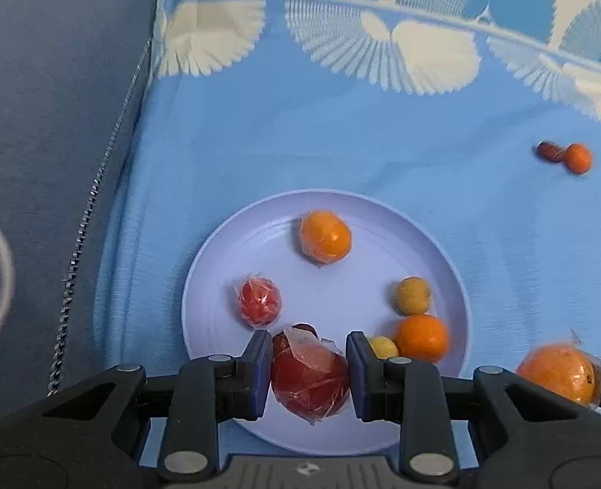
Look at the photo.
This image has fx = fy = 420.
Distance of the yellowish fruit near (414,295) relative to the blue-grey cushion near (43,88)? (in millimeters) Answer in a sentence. The blue-grey cushion near (43,88) and the yellowish fruit near (414,295) are 297 mm apart.
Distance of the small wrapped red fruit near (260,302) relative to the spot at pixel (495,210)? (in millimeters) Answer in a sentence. The spot at pixel (495,210) and the small wrapped red fruit near (260,302) are 246 mm apart.
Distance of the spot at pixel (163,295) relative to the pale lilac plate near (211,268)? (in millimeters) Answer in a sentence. The pale lilac plate near (211,268) and the spot at pixel (163,295) are 40 mm apart.
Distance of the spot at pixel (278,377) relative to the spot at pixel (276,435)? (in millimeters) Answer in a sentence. The spot at pixel (276,435) and the spot at pixel (278,377) are 126 mm apart.
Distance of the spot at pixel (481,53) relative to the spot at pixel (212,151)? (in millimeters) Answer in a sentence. The spot at pixel (212,151) and the spot at pixel (481,53) are 415 mm apart.
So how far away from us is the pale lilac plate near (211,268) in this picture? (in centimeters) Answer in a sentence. In this image, the depth of the pale lilac plate near (211,268) is roughly 29.2 cm.
